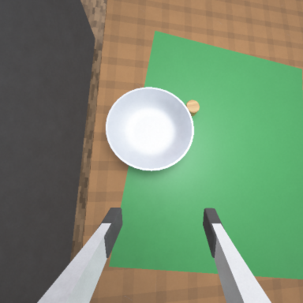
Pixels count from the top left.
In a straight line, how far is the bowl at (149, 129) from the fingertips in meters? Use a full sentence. From the end effector fingertips to the bowl at (149, 129) it is 0.211 meters.
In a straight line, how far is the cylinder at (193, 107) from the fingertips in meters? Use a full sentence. From the end effector fingertips to the cylinder at (193, 107) it is 0.238 meters.
